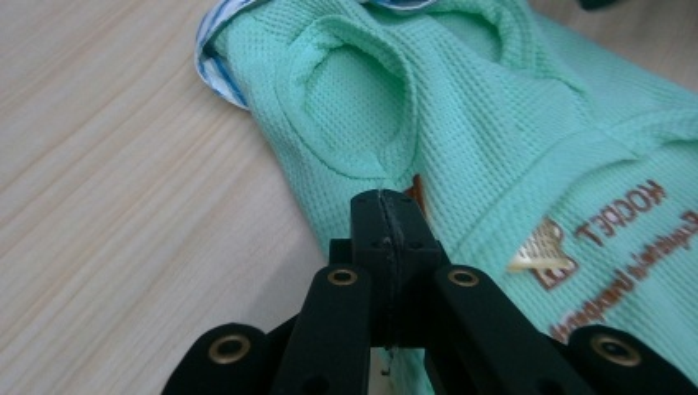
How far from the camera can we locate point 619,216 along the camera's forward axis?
0.140 m

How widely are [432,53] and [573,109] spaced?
6.5 centimetres

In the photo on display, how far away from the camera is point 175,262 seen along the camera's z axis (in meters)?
0.136

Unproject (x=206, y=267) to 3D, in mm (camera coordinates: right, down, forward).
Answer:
(-54, 26, 135)

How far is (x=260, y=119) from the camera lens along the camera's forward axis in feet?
0.487

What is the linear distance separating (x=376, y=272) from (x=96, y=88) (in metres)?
0.171

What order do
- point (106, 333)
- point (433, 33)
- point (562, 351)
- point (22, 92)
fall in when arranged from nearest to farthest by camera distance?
point (562, 351) → point (106, 333) → point (433, 33) → point (22, 92)

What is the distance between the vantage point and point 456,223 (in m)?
0.111

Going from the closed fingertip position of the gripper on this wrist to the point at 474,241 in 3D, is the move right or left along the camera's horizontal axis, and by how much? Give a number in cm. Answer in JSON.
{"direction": "right", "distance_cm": 2.9}

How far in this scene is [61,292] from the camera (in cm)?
13.2

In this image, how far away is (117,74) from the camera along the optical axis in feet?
0.569

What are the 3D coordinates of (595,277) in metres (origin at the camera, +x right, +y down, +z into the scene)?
(0.091, 0.030, 0.131)

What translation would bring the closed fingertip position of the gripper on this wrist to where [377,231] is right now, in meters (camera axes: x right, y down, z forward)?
(-0.003, 0.001, -0.027)

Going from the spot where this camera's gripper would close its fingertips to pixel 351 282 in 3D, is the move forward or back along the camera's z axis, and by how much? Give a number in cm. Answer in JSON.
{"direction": "back", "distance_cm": 4.2}

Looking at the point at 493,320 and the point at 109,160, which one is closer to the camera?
the point at 493,320

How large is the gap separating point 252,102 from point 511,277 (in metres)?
0.119

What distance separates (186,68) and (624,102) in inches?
8.07

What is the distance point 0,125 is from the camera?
0.533 feet

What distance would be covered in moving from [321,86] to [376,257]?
10.6 cm

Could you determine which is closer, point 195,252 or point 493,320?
point 493,320

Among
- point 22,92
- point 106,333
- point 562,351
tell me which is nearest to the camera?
point 562,351

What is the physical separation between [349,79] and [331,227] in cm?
7.5

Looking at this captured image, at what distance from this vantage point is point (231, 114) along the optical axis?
0.163m

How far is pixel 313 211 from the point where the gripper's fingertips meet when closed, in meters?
0.030

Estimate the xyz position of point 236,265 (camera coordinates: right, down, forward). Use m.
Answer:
(-0.043, 0.026, 0.135)

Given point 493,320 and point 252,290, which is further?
point 252,290

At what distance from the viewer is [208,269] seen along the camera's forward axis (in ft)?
0.442
